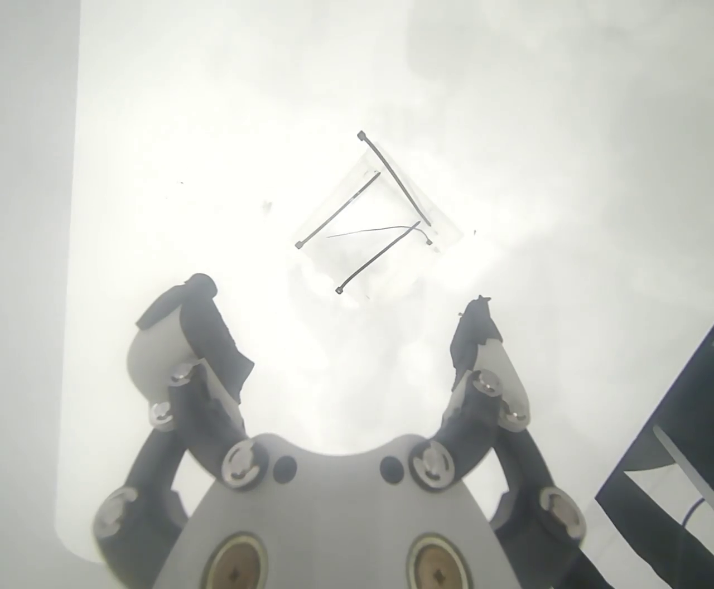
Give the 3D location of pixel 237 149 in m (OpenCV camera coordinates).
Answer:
(-0.093, -0.126, 0.219)

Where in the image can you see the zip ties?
(396, 180)

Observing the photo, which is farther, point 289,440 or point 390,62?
point 289,440

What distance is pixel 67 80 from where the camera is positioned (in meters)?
0.214

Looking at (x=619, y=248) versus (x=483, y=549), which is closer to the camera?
(x=483, y=549)

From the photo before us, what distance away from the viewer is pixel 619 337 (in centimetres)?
22.7

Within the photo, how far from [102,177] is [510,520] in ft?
1.163

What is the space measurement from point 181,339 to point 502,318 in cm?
25.1

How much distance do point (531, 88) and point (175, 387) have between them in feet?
0.975

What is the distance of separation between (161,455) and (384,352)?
0.199 meters

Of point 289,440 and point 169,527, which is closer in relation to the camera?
point 169,527

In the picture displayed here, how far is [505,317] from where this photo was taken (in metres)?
0.232

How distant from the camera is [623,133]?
0.641 feet

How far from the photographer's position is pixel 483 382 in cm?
8.1

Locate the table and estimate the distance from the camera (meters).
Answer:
(501, 110), 0.199 meters

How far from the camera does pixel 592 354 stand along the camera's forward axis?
0.232 m

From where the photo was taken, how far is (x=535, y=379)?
0.241m

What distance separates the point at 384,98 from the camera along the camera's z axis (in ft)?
0.667

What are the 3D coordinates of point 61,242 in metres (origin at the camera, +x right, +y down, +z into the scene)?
(-0.278, -0.050, 0.245)
